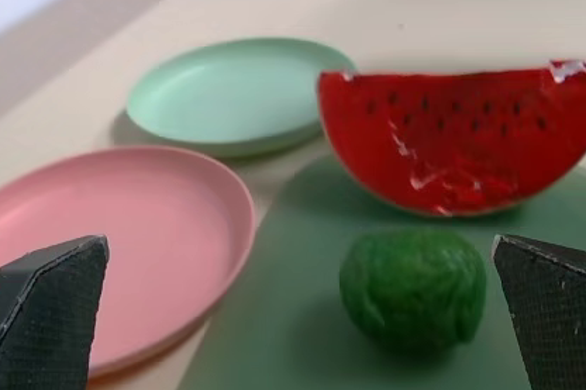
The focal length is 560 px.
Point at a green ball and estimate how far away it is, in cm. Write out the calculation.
Pixel: (413, 285)
Edges: (340, 292), (485, 292)
Size in the image = 485 - 340 = 145 px
Physical size ≈ 5.8 cm
Distance from the camera = focal length * physical size / size in the image = 560 * 5.8 / 145 = 22.4 cm
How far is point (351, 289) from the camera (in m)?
0.236
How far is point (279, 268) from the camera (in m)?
0.296
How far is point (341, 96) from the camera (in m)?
0.317
